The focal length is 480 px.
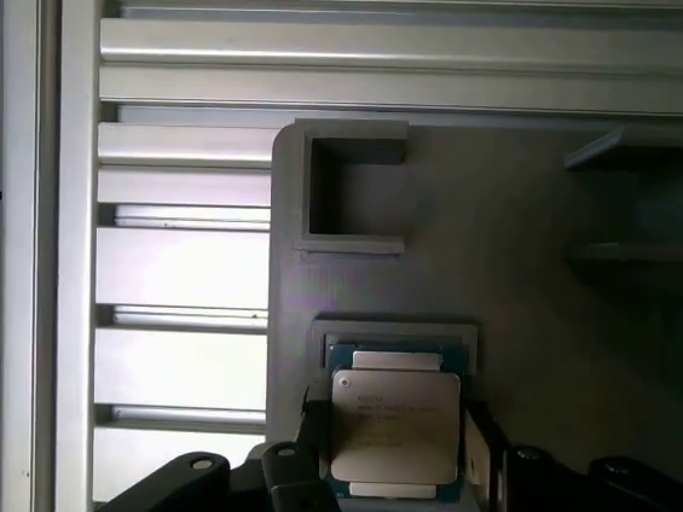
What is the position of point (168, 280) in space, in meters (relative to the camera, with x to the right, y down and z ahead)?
(-0.067, 0.010, 0.187)

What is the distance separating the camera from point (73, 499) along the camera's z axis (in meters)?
0.189

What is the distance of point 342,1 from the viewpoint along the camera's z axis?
184 mm

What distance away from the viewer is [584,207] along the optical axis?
0.171m

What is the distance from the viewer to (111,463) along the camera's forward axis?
188 millimetres

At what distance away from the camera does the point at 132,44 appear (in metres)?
0.188

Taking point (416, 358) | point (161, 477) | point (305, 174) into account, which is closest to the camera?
point (161, 477)

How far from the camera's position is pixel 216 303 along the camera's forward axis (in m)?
0.186

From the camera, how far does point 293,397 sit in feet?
0.577

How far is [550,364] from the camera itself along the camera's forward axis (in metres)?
0.172

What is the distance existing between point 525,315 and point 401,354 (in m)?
0.050

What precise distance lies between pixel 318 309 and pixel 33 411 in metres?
0.121

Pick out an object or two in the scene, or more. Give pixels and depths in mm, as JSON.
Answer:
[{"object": "cpu", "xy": [394, 428], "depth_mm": 153}, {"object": "grey fixture plate", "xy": [539, 377], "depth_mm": 172}]

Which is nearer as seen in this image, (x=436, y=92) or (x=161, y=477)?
(x=161, y=477)

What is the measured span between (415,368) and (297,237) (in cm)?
6.0

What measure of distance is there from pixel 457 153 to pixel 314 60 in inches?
2.56

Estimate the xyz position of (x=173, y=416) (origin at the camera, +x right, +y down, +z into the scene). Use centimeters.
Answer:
(-6.6, 6.3, 18.8)

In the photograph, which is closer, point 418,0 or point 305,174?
point 305,174
